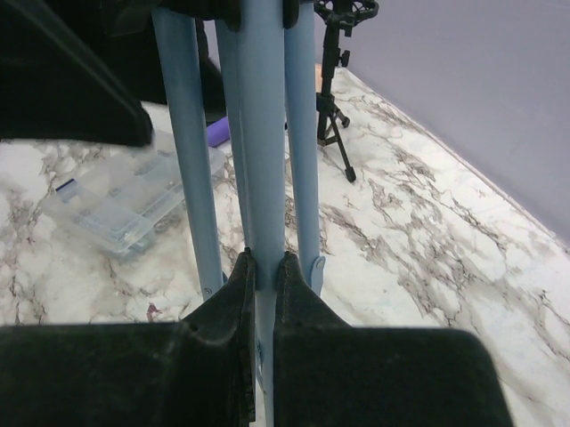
Operator: What's the camera depth reading for the spot at pixel (362, 297)? Answer in cm. Answer in a sentence.
Robot: Its depth is about 38.1 cm.
Operator: For this image, determine the depth of the spot at pixel (125, 55). Answer in cm. Answer in a sentence.
Robot: It's 14.6 cm away.
Operator: Could you estimate how far the spot at pixel (166, 298) is from the camera? Answer in cm. Answer in a sentence.
Robot: Its depth is about 37.5 cm.
